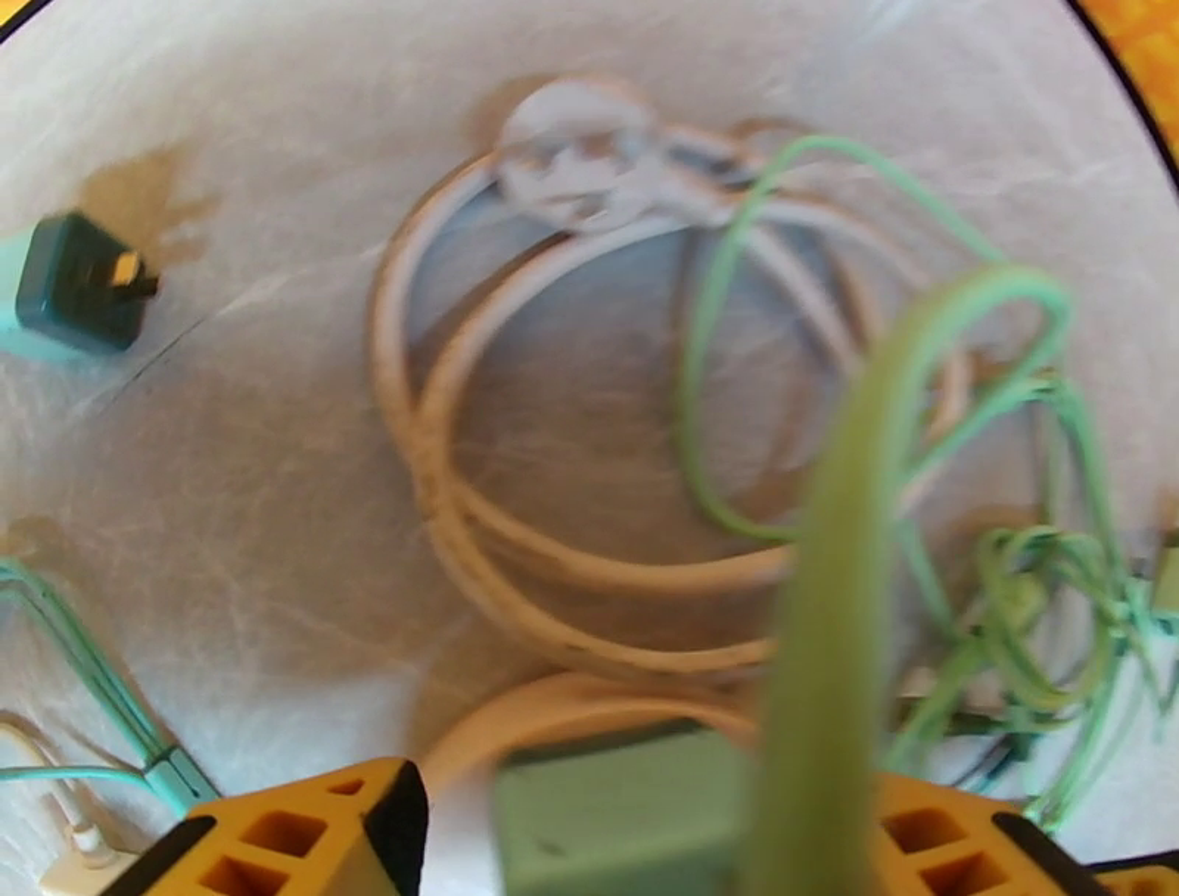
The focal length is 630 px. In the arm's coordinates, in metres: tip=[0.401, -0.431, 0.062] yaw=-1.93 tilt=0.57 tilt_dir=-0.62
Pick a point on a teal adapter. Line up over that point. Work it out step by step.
Teal adapter: pixel (87, 296)
Where the gripper would land: (578, 714)
Gap right in the image: about -0.115 m
Gap up in the image: about 0.088 m
Image right, in the arm's axes = (cos(yaw), sin(yaw)) = (cos(-1.93), sin(-1.93)) = (-0.352, -0.936)
Image up, in the arm's axes = (-sin(yaw), cos(yaw)) = (0.936, -0.352)
Move = gap right * image right + gap up * image up = -0.115 * (-0.352, -0.936) + 0.088 * (0.936, -0.352) = (0.123, 0.077) m
Goal = tip + move = (0.401, -0.431) + (0.123, 0.077) = (0.524, -0.354) m
Distance to move = sqrt(0.123^2 + 0.077^2) = 0.145 m
Lined up to begin with (within 0.02 m)? 0.145 >= 0.02, so no
